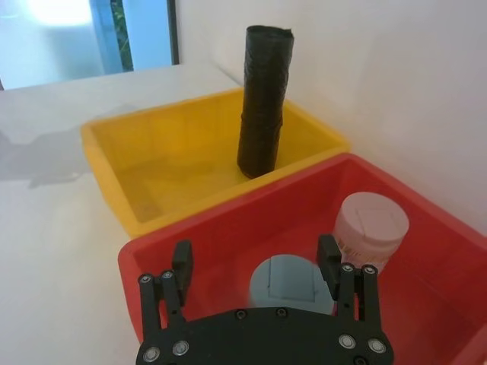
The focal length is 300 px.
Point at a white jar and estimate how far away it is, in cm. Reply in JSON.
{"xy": [370, 225], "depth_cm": 21.3}
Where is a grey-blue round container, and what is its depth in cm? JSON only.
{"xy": [288, 281], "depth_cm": 17.3}
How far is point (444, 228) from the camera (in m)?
0.236
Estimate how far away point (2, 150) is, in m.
0.386
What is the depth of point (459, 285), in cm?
23.8
